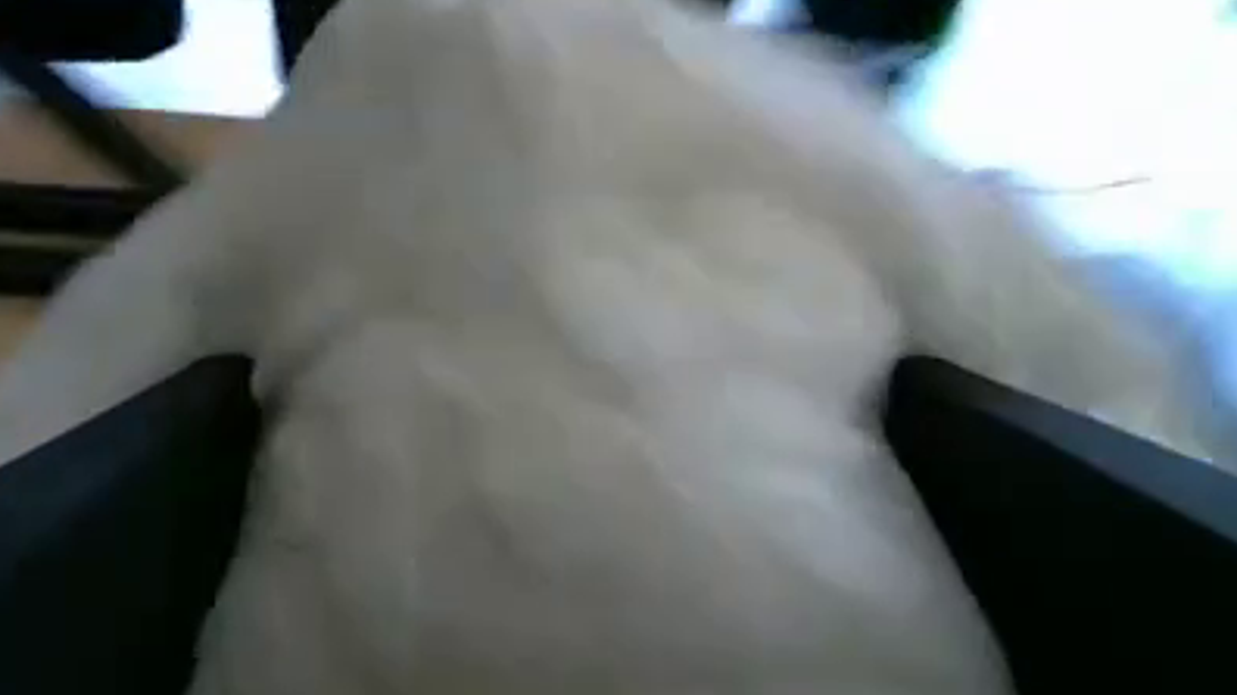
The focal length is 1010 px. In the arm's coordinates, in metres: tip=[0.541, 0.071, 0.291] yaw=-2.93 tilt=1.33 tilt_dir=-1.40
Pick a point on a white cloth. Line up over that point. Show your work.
White cloth: pixel (590, 347)
Spot straight below the gripper: (569, 396)
Offset right in the picture ≈ -0.004 m
Offset up in the picture ≈ -0.013 m (measured in the arm's xy plane; from this camera angle, the point appears above the landing spot)
Picture right, in the arm's axes = (cos(yaw), sin(yaw)) = (cos(-2.93), sin(-2.93)) = (-0.978, -0.210)
Picture up, in the arm's axes = (-sin(yaw), cos(yaw)) = (0.210, -0.978)
Move = offset right * picture right + offset up * picture up = -0.004 * (-0.978, -0.210) + (-0.013) * (0.210, -0.978) = (0.001, 0.014) m
Goal = tip + move = (0.541, 0.071) + (0.001, 0.014) = (0.542, 0.085) m
Distance to move = sqrt(0.001^2 + 0.014^2) = 0.014 m
Lined up before moving (within 0.02 m)? 0.014 < 0.02, so yes
